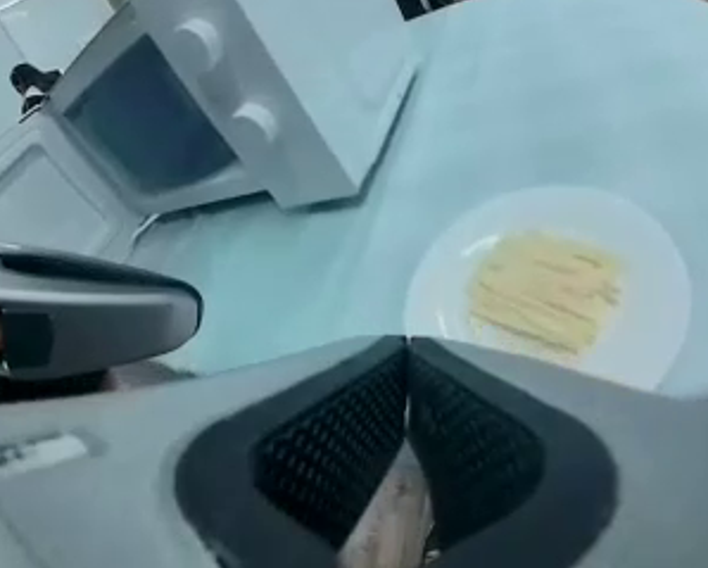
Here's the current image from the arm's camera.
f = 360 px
(1) The plate at pixel <649, 288> or the point at <248, 360>, which one's closer?
Solution: The plate at pixel <649, 288>
(2) I'm wondering how far the plate at pixel <649, 288> is from the point at <248, 360>. Round it.
Solution: 10 in
(3) Depth order question: does the point at <253, 279> come after the point at <573, 148> going away from the camera? True or false?
Solution: True
(4) Based on this photo, what's the distance between the point at <253, 279> and the point at <573, 148>? Round it.
Solution: 12 in
(5) From the camera's point of view, is the point at <547, 41> or the point at <127, 217> farther away?
Solution: The point at <127, 217>
